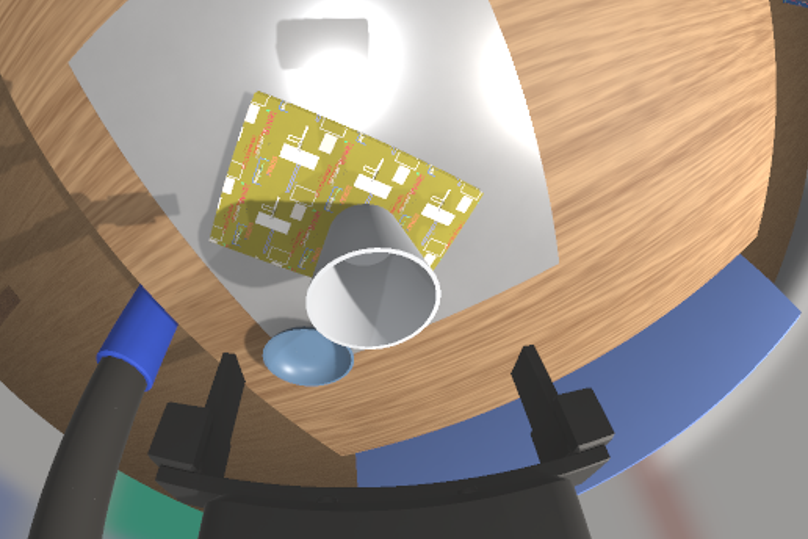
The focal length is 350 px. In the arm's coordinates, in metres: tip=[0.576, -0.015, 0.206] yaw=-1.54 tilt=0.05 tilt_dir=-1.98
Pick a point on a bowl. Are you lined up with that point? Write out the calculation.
Bowl: pixel (307, 358)
Spot straight below the gripper: (356, 185)
Error right in the image ≈ -0.057 m
Error up in the image ≈ -0.210 m
Image right, in the arm's axes = (cos(yaw), sin(yaw)) = (cos(-1.54), sin(-1.54)) = (0.031, -1.000)
Image up, in the arm's axes = (-sin(yaw), cos(yaw)) = (1.000, 0.031)
Move = error right × image right + error up × image up = -0.057 × (0.031, -1.000) + (-0.210) × (1.000, 0.031) = (-0.212, 0.050) m
Target = tip + move = (0.576, -0.015) + (-0.212, 0.050) = (0.364, 0.035) m
Distance to move = √((-0.212)² + 0.050²) = 0.218 m
Lined up (within 0.02 m)? 0.218 ≥ 0.02, so no
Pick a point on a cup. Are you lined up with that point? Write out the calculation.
Cup: pixel (370, 282)
Spot straight below the gripper: (356, 185)
Error right in the image ≈ 0.010 m
Error up in the image ≈ -0.077 m
Image right, in the arm's axes = (cos(yaw), sin(yaw)) = (cos(-1.54), sin(-1.54)) = (0.031, -1.000)
Image up, in the arm's axes = (-sin(yaw), cos(yaw)) = (1.000, 0.031)
Move = error right × image right + error up × image up = 0.010 × (0.031, -1.000) + (-0.077) × (1.000, 0.031) = (-0.077, -0.012) m
Target = tip + move = (0.576, -0.015) + (-0.077, -0.012) = (0.499, -0.027) m
Distance to move = √((-0.077)² + (-0.012)²) = 0.078 m
Lined up (within 0.02 m)? 0.078 ≥ 0.02, so no
